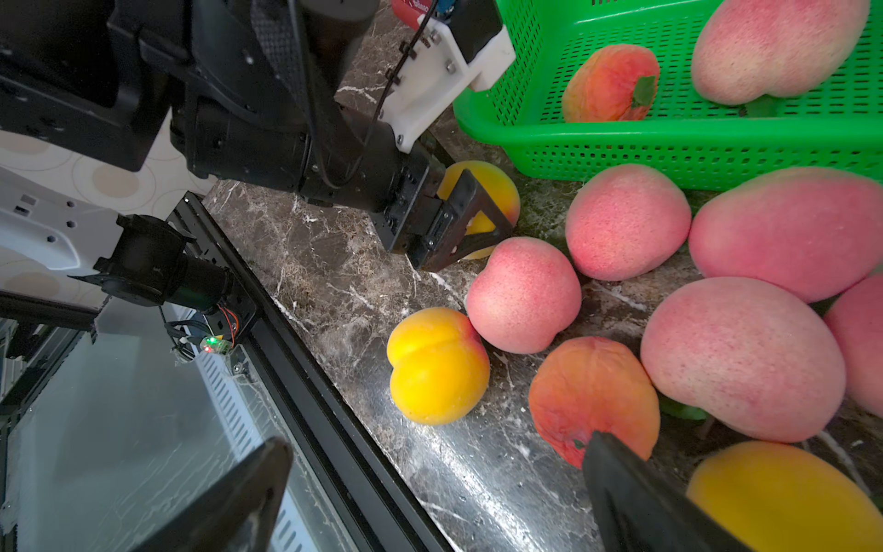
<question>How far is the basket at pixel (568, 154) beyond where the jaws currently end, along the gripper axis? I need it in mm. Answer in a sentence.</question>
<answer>Looking down the gripper's axis, the fingertips are behind the basket at pixel (568, 154) by 198 mm.</answer>
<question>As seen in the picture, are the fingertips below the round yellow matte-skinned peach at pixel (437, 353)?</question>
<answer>Yes.</answer>
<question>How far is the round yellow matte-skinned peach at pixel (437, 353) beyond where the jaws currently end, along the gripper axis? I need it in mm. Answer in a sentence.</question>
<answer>Looking down the gripper's axis, the fingertips are behind the round yellow matte-skinned peach at pixel (437, 353) by 107 mm.</answer>
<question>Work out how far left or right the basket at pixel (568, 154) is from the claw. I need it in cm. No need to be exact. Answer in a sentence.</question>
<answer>The lateral shift required before the jaws line up with the basket at pixel (568, 154) is 10 cm right.</answer>
